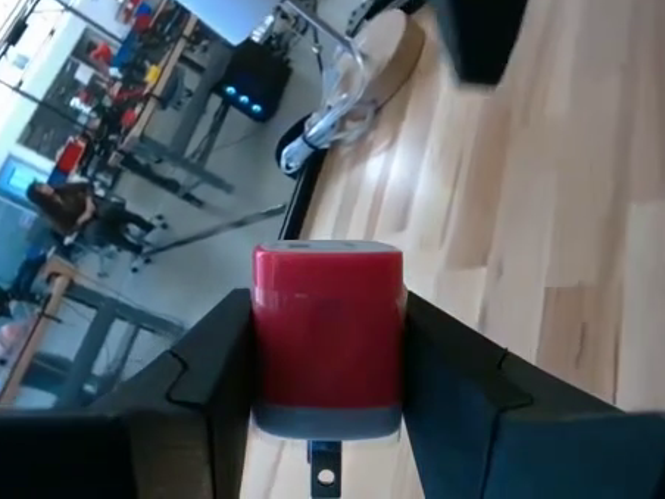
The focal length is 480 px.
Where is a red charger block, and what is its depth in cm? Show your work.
Pixel: (328, 290)
Opposite edges: (258, 340), (400, 340)
Size in the image = 400 − 258 = 142 px
Physical size ≈ 2.6 cm
Distance from the camera = focal length × physical size / size in the image = 480 × 2.6 / 142 = 8.8 cm
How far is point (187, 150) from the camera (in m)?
3.79
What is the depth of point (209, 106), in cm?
378.8
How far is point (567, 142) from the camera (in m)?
0.33
